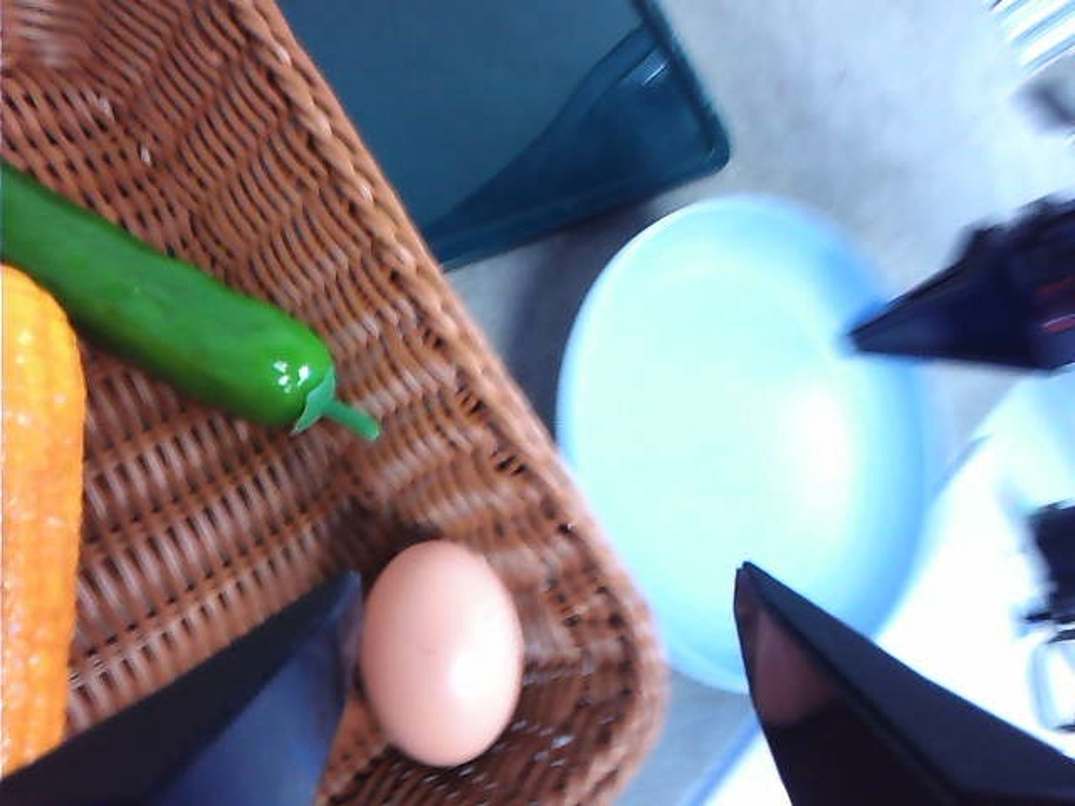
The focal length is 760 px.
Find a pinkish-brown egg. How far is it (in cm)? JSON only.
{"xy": [440, 654], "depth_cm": 20.3}
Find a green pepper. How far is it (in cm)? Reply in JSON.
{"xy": [168, 319], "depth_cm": 19.9}
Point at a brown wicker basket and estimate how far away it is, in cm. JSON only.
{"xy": [220, 502], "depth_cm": 22.3}
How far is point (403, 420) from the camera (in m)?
0.231
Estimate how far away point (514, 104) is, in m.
0.346
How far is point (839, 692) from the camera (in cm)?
8.8
